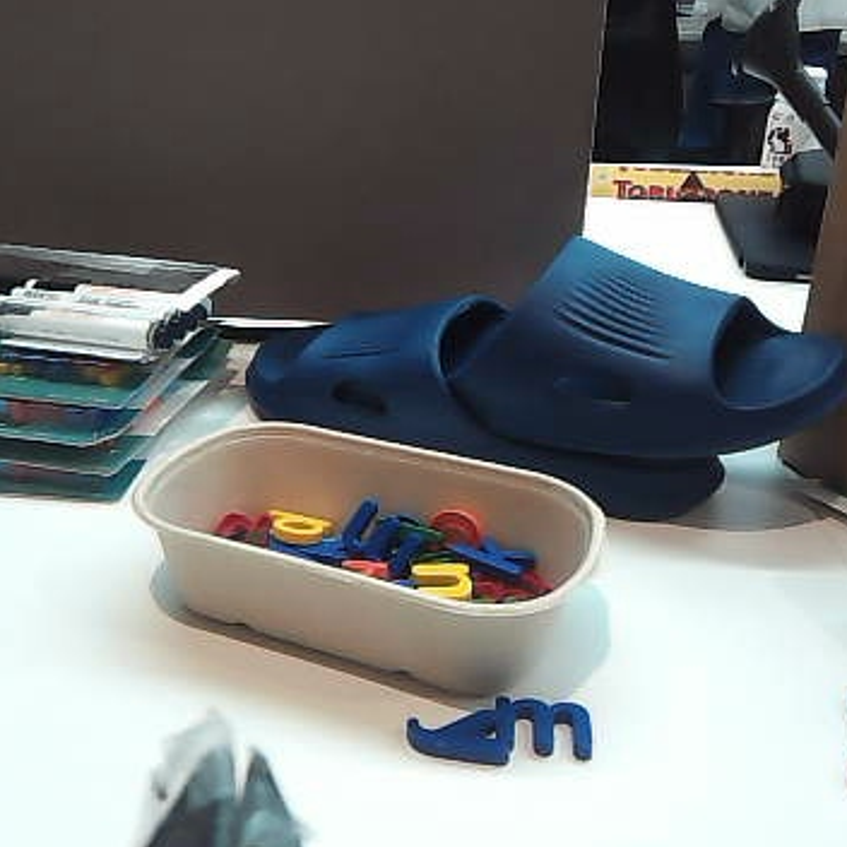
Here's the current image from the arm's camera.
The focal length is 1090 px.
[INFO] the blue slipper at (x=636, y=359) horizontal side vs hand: Right.
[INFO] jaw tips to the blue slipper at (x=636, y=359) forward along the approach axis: 37.8 cm.
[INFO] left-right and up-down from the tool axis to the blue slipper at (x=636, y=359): 14.2 cm to the right, 18.9 cm down.
